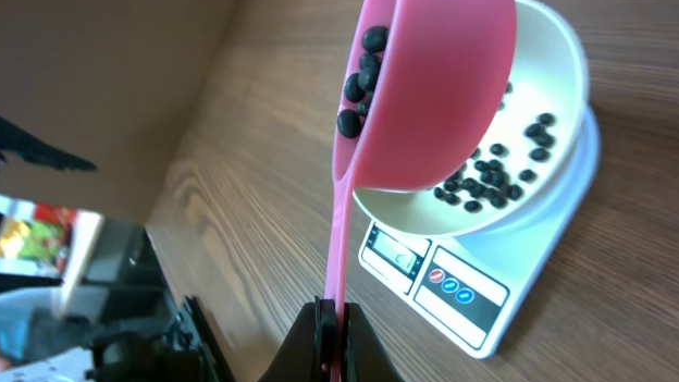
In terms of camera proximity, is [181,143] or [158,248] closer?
[158,248]

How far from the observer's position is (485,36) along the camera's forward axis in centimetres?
9.5

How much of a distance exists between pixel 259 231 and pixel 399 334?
0.922 feet

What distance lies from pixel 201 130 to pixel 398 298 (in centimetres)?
64.0

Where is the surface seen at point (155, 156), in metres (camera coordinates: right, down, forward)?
(-0.459, -0.087, 0.866)

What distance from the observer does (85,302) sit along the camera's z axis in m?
2.08

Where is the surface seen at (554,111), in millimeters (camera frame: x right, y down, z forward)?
(148, -55, 244)

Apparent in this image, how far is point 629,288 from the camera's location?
22.6cm

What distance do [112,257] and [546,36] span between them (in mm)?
2469

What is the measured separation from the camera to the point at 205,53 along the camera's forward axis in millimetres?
845

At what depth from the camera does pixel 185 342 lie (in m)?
0.56

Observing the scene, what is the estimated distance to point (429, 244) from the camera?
0.31 meters

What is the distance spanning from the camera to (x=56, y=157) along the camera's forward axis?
273 mm

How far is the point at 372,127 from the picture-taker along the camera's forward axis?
9.6 centimetres

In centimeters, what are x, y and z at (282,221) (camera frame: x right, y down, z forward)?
(-8.1, 4.3, 50.0)

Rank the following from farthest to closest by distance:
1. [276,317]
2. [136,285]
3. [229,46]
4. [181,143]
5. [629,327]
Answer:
[136,285], [181,143], [229,46], [276,317], [629,327]

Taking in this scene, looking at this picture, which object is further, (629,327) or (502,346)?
(502,346)

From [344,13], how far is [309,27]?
3.26 inches

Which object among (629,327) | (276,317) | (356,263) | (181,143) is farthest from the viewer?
(181,143)

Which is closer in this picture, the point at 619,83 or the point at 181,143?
the point at 619,83

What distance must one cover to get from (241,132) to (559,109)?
1.766 ft

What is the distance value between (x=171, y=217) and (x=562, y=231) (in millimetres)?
780

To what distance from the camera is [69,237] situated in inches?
79.28
